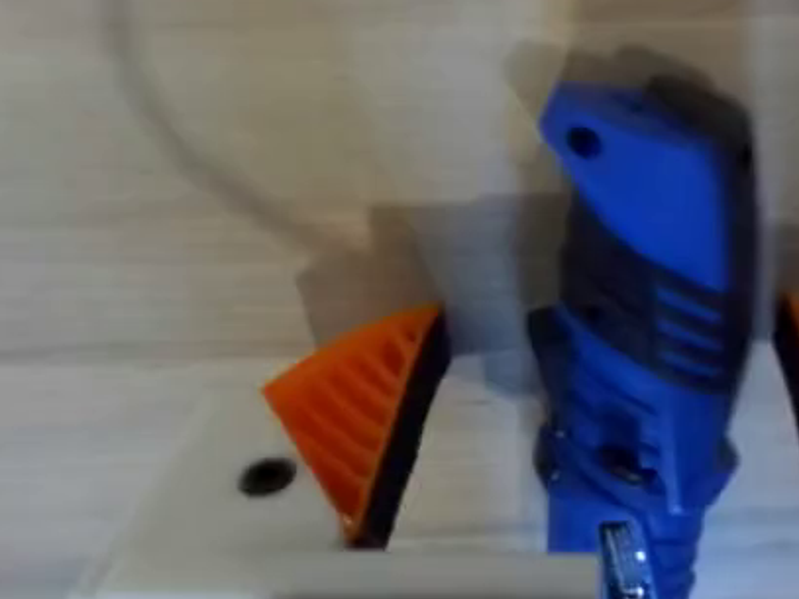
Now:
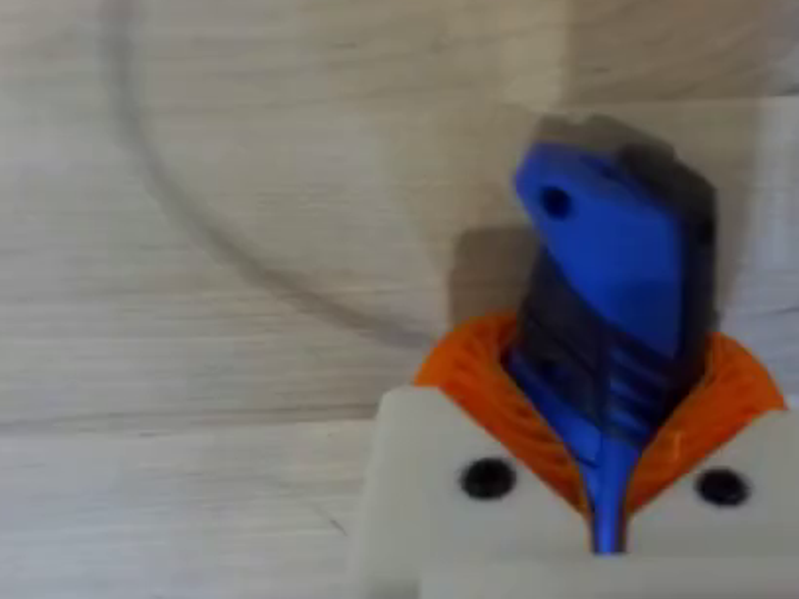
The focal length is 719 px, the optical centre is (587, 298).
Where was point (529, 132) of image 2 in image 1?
[545, 51]
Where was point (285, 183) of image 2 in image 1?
[286, 104]
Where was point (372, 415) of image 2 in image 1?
hidden
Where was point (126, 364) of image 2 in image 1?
[128, 294]
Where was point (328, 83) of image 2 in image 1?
out of view
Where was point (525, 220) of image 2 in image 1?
[540, 148]
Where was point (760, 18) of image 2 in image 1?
out of view
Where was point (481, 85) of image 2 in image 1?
out of view
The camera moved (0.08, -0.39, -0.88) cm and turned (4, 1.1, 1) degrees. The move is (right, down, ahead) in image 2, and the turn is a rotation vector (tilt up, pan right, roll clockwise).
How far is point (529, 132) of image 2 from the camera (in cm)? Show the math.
Same point in image 1: (545, 51)
Lens distortion: small
With the camera's turn undone = (545, 51) rotated by (-4, -1.1, -1) degrees = (528, 106)
Shift in y = 106 − 132 = -26 px
Pixels from centre = 106 − 298 = -192 px
Depth = (focal length × move down − pixels from centre × move ahead) / shift = (719 × (-0.39) − (-192) × (-0.88)) / (-26) = (-280.41 − 168.96) / (-26) = -449.37 / (-26) = 17.3 cm
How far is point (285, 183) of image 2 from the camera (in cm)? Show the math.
Same point in image 1: (286, 104)
Lens distortion: small
With the camera's turn undone = (286, 104) rotated by (-4, -1.1, -1) degrees = (272, 161)
Shift in y = 161 − 183 = -22 px
Pixels from centre = 161 − 298 = -137 px
Depth = (focal length × move down − pixels from centre × move ahead) / shift = (719 × (-0.39) − (-137) × (-0.88)) / (-22) = (-280.41 − 120.56) / (-22) = -400.97 / (-22) = 18.2 cm
